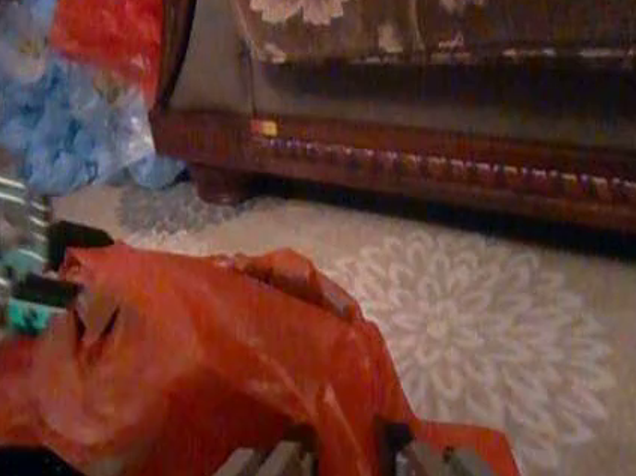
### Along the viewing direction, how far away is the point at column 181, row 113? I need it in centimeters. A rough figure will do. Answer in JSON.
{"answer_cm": 101}

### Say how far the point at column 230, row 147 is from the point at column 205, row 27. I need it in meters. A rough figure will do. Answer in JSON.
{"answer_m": 0.17}

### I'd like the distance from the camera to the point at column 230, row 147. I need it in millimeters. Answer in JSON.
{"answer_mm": 972}

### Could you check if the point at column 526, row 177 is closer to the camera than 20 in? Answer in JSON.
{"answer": false}

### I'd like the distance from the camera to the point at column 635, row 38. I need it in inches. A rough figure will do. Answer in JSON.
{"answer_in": 21}

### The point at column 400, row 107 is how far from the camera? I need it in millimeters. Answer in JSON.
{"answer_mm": 798}

